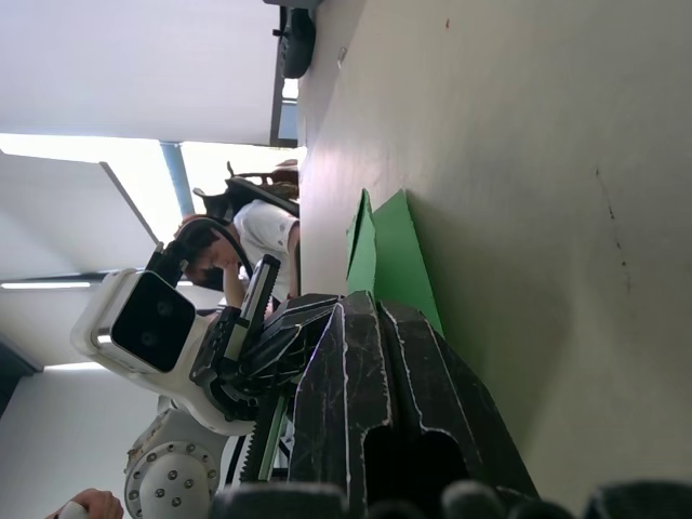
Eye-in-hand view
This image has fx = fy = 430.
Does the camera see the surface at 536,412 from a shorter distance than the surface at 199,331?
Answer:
yes
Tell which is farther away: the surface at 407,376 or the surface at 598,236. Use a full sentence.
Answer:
Checking the surface at 407,376 against the surface at 598,236, the farther from the camera turns out to be the surface at 598,236.
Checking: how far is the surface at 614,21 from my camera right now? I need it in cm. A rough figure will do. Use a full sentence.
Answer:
Looking through the camera, the surface at 614,21 is about 10 cm away.
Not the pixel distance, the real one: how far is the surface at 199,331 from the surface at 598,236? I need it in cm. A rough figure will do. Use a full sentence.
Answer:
The straight-line distance between the surface at 199,331 and the surface at 598,236 is 17 cm.
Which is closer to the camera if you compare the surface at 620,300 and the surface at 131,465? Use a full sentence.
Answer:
Between the surface at 620,300 and the surface at 131,465, the one that comes first in depth is the surface at 620,300.
